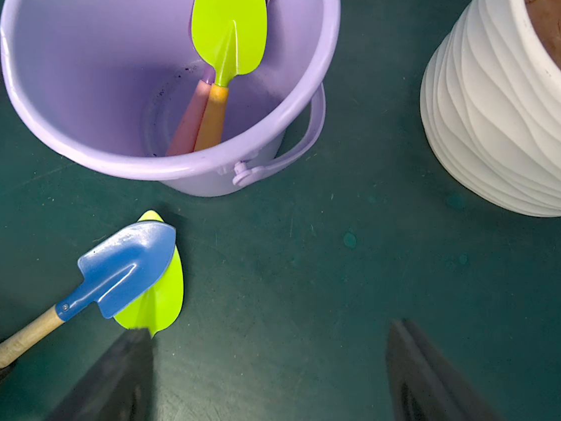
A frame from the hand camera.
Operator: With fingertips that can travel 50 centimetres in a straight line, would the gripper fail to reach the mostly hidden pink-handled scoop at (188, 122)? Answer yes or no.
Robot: No
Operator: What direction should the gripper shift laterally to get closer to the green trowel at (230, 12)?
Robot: Left
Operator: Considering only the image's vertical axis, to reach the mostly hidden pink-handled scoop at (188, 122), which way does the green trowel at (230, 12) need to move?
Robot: Down
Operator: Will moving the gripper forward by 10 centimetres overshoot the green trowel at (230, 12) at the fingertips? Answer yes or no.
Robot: No
